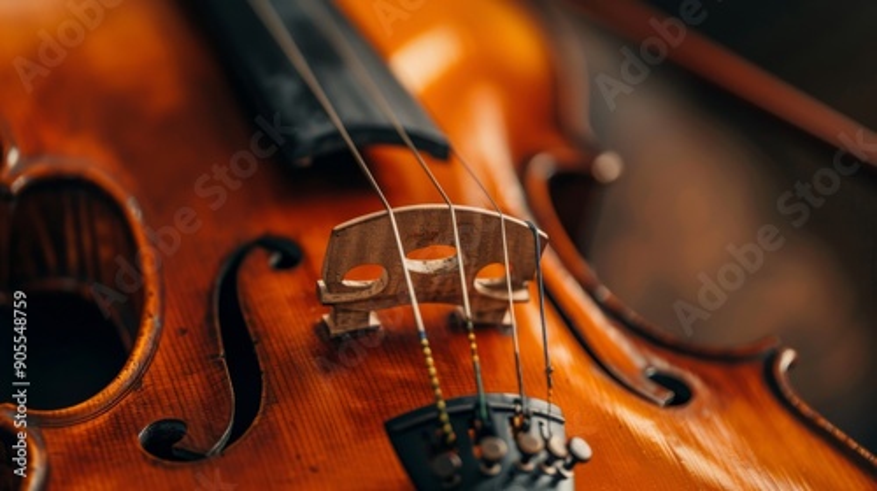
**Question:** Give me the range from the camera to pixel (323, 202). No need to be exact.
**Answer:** 29 centimetres

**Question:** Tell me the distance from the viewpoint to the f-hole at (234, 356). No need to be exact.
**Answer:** 26 centimetres

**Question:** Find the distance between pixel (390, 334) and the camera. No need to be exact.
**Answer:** 26 centimetres

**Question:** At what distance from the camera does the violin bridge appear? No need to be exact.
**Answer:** 25 centimetres

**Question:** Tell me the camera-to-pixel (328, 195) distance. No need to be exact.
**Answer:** 29 centimetres

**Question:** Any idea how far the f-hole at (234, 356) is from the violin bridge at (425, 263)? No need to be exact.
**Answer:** 4 centimetres

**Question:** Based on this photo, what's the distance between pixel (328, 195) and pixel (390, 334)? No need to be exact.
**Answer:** 5 centimetres

